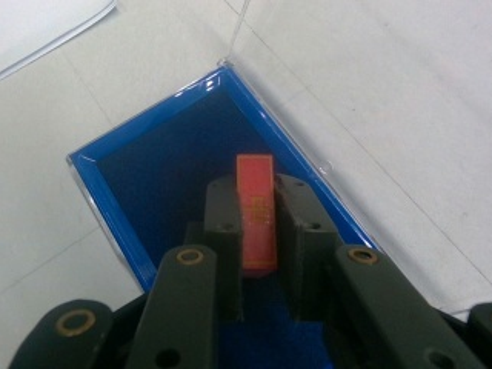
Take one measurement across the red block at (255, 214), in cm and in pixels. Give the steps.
Actual size ≈ 3.6 cm
Edges: (254, 155), (258, 275)
Size in the image = √((258 − 254)² + (275 − 155)²) = 120 px
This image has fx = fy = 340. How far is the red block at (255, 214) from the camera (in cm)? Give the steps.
Depth = focal length × actual size / size in the image = 340 × 3.6 / 120 = 10.2 cm
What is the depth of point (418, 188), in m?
0.151
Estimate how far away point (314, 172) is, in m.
0.138
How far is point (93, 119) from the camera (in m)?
0.168
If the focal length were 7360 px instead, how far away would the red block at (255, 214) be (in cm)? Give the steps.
Depth = focal length × actual size / size in the image = 7360 × 3.6 / 120 = 220.8 cm
